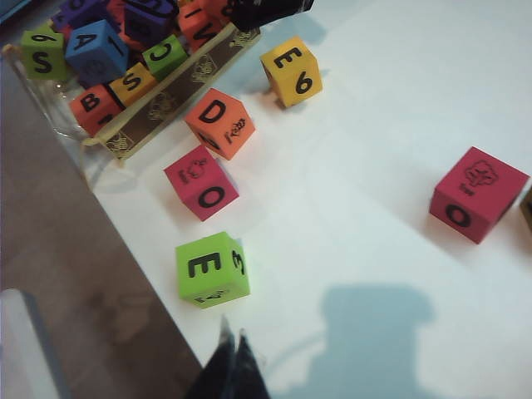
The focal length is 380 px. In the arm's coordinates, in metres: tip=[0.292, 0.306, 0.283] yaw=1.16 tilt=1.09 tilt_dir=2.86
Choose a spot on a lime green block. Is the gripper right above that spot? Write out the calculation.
Lime green block: pixel (211, 262)
Where the gripper would land: (340, 397)
Error right in the image ~ -0.102 m
Error up in the image ~ 0.103 m
Image right, in the arm's axes = (cos(yaw), sin(yaw)) = (cos(1.16), sin(1.16)) = (0.399, 0.917)
Image up, in the arm's axes = (-sin(yaw), cos(yaw)) = (-0.917, 0.399)
Move = error right * image right + error up * image up = -0.102 * (0.399, 0.917) + 0.103 * (-0.917, 0.399) = (-0.135, -0.052) m
Target = tip + move = (0.292, 0.306) + (-0.135, -0.052) = (0.157, 0.254) m
Distance to move = sqrt((-0.135)**2 + (-0.052)**2) = 0.145 m
Lined up (within 0.02 m)? 0.145 >= 0.02, so no
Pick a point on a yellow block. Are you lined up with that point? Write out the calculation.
Yellow block: pixel (291, 66)
Where the gripper would land: (340, 397)
Error right in the image ~ -0.024 m
Error up in the image ~ 0.323 m
Image right, in the arm's axes = (cos(yaw), sin(yaw)) = (cos(1.16), sin(1.16)) = (0.399, 0.917)
Image up, in the arm's axes = (-sin(yaw), cos(yaw)) = (-0.917, 0.399)
Move = error right * image right + error up * image up = -0.024 * (0.399, 0.917) + 0.323 * (-0.917, 0.399) = (-0.306, 0.107) m
Target = tip + move = (0.292, 0.306) + (-0.306, 0.107) = (-0.014, 0.413) m
Distance to move = sqrt((-0.306)**2 + 0.107**2) = 0.324 m
Lined up (within 0.02 m)? 0.324 >= 0.02, so no
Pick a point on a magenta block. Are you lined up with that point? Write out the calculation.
Magenta block: pixel (474, 195)
Where the gripper would land: (340, 397)
Error right in the image ~ 0.121 m
Error up in the image ~ 0.140 m
Image right, in the arm's axes = (cos(yaw), sin(yaw)) = (cos(1.16), sin(1.16)) = (0.399, 0.917)
Image up, in the arm's axes = (-sin(yaw), cos(yaw)) = (-0.917, 0.399)
Move = error right * image right + error up * image up = 0.121 * (0.399, 0.917) + 0.140 * (-0.917, 0.399) = (-0.080, 0.167) m
Target = tip + move = (0.292, 0.306) + (-0.080, 0.167) = (0.212, 0.473) m
Distance to move = sqrt((-0.080)**2 + 0.167**2) = 0.185 m
Lined up (within 0.02 m)? 0.185 >= 0.02, so no
